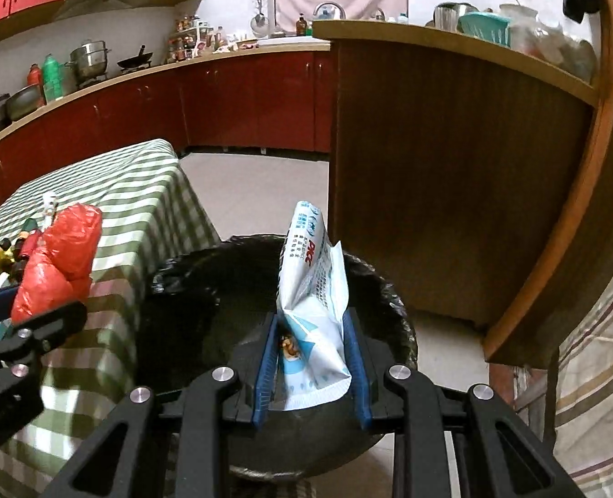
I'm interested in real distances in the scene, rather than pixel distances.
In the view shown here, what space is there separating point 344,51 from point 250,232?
892mm

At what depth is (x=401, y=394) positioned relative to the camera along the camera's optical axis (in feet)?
0.223

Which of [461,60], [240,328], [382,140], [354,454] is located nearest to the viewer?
[354,454]

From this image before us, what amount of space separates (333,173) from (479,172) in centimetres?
31.4

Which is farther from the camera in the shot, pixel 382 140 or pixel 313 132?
pixel 313 132

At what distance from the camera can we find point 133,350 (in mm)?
152

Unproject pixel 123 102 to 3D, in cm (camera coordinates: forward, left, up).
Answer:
(125.1, 111.4, 89.3)

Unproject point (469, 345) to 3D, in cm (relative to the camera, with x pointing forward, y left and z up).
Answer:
(72.2, -50.2, -29.8)

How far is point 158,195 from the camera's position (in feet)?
0.837

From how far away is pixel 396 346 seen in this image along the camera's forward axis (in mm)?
205

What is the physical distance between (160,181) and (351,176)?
40.5cm

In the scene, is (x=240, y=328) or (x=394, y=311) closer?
(x=394, y=311)

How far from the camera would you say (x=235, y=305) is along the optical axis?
28.4 centimetres

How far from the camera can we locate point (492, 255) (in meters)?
0.561

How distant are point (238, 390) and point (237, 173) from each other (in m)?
1.739

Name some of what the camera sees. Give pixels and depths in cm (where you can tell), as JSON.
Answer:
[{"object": "red bag", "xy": [56, 260]}, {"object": "tall wooden cabinet", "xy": [443, 173], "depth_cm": 50.1}, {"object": "black-lined trash bin", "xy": [197, 305], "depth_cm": 24.9}]

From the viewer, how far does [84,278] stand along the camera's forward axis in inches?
4.99

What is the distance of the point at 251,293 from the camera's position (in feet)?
0.954
